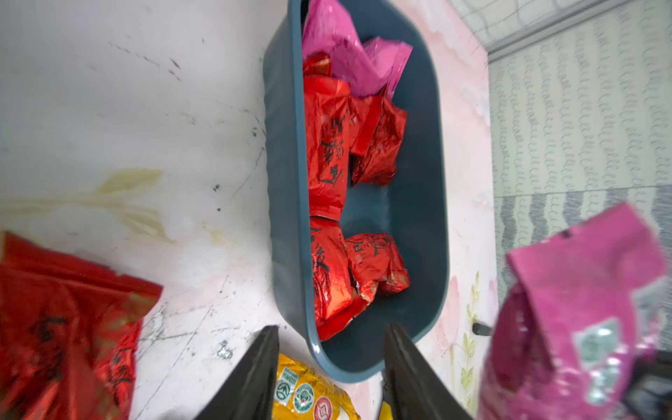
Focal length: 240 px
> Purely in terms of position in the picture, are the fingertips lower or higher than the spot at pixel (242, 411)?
Higher.
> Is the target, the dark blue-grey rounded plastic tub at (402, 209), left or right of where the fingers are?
right
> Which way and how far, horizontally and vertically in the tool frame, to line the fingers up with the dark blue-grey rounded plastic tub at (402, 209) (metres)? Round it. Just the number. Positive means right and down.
[0.07, 0.03]
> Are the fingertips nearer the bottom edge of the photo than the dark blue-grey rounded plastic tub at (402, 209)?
Yes.
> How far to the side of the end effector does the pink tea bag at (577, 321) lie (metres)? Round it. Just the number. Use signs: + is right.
0.08
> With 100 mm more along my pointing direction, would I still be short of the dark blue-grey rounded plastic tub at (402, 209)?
Yes.
